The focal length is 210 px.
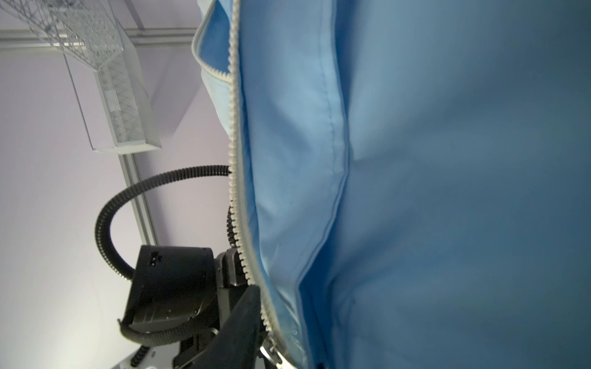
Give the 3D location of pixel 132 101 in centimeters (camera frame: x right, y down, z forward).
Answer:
(-35.8, -15.4, 44.7)

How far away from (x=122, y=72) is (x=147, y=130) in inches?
4.59

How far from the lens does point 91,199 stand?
0.554m

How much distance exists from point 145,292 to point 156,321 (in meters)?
0.022

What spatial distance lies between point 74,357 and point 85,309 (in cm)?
12.7

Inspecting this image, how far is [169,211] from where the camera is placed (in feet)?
2.058

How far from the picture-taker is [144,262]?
15.9 cm

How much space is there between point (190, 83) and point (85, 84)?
0.244 metres

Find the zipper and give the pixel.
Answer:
(235,128)

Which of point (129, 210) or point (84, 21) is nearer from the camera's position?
point (84, 21)

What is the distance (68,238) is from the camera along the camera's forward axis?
1.793 feet

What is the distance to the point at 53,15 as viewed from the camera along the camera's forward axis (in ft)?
1.307

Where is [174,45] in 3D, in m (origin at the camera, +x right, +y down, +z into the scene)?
(-0.351, -0.353, 0.588)

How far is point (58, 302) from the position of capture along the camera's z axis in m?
0.552

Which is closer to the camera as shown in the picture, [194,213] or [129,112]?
[129,112]

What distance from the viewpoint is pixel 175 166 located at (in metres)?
0.621

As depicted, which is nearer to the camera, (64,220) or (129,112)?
(129,112)

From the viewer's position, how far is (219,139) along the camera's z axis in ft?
2.133
